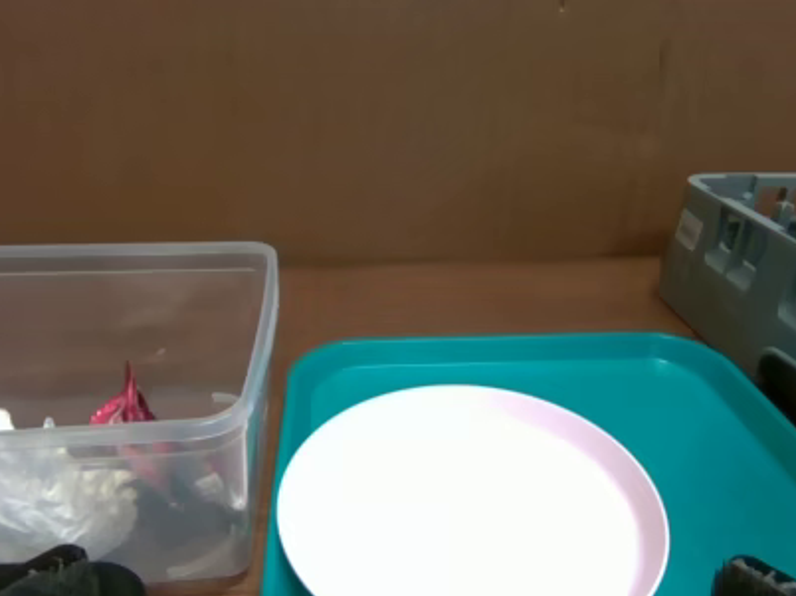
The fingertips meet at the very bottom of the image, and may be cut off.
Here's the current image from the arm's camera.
How far ahead, along the approach direction, is the plate at 474,529 from the gripper fingers? Answer: 0.176 m.
Distance the end effector must still advance to draw level with the white tissue wad? Answer: 0.123 m.
Would the gripper have to move left or right to meet the plate at 474,529? Answer: Right.
what's the side-to-side gap from the fingers to the white tissue wad Answer: Left by 0.154 m.
